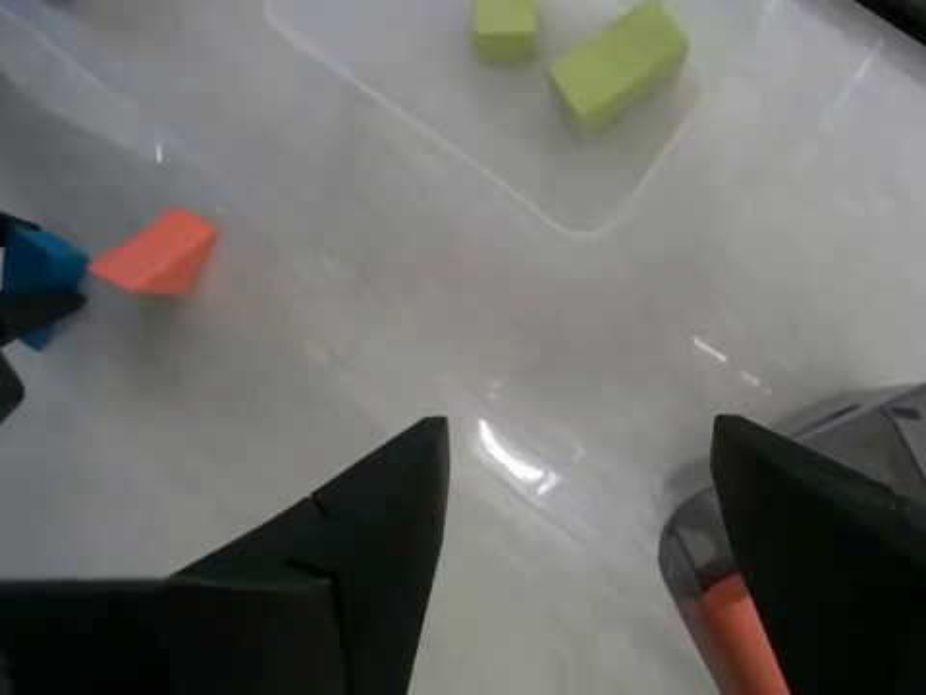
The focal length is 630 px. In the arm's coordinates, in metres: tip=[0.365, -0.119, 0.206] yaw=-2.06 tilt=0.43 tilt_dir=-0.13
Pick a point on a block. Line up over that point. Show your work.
Block: pixel (606, 76)
Spot straight below the gripper: (623, 399)
Gap right in the image ≈ -0.006 m
Gap up in the image ≈ 0.148 m
Image right, in the arm's axes = (cos(yaw), sin(yaw)) = (cos(-2.06), sin(-2.06)) = (-0.470, -0.883)
Image up, in the arm's axes = (-sin(yaw), cos(yaw)) = (0.883, -0.470)
Move = gap right × image right + gap up × image up = -0.006 × (-0.470, -0.883) + 0.148 × (0.883, -0.470) = (0.134, -0.064) m
New position = tip + move = (0.365, -0.119) + (0.134, -0.064) = (0.499, -0.183) m
Distance to move = √(0.134² + (-0.064)²) = 0.148 m
Lined up before moving (within 0.02 m)? 0.148 ≥ 0.02, so no
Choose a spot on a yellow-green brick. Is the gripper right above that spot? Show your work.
Yellow-green brick: pixel (512, 39)
Spot straight below the gripper: (623, 399)
Gap right in the image ≈ -0.051 m
Gap up in the image ≈ 0.171 m
Image right, in the arm's axes = (cos(yaw), sin(yaw)) = (cos(-2.06), sin(-2.06)) = (-0.470, -0.883)
Image up, in the arm's axes = (-sin(yaw), cos(yaw)) = (0.883, -0.470)
Move = gap right × image right + gap up × image up = -0.051 × (-0.470, -0.883) + 0.171 × (0.883, -0.470) = (0.175, -0.035) m
New position = tip + move = (0.365, -0.119) + (0.175, -0.035) = (0.540, -0.154) m
Distance to move = √(0.175² + (-0.035)²) = 0.178 m
Lined up (within 0.02 m)? 0.178 ≥ 0.02, so no
